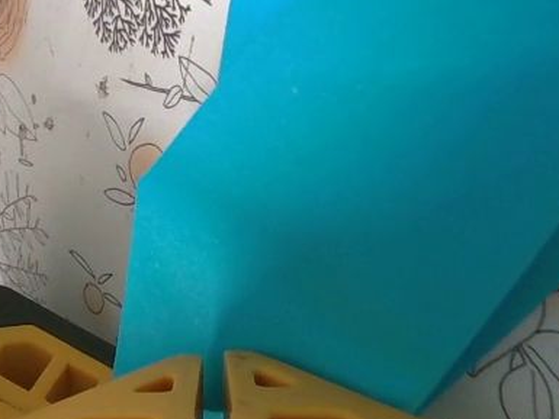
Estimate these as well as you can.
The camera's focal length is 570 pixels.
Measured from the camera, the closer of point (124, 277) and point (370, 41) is point (370, 41).
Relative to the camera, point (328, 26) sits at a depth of 0.065 m.
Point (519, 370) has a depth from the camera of 0.078 m.
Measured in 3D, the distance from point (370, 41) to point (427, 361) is 0.040 m.
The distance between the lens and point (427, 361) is 0.075 m.
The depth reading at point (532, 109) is 0.059 m.
